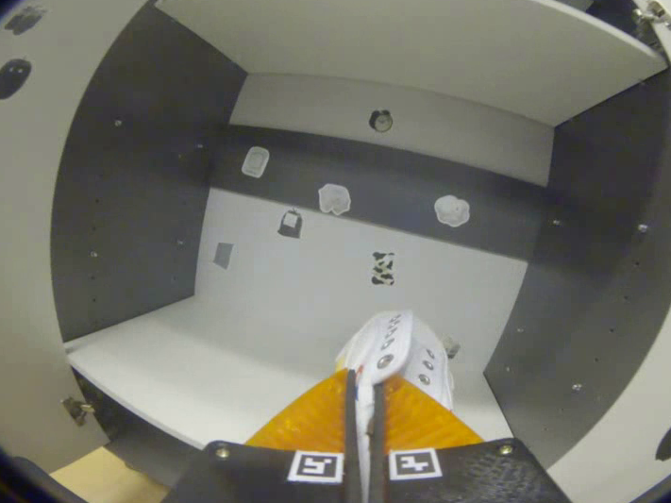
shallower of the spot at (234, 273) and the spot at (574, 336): the spot at (574, 336)
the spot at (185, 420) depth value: 21.0 centimetres
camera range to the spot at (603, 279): 18.2 centimetres
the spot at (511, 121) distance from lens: 34.9 centimetres
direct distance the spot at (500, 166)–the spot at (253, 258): 39.9 centimetres
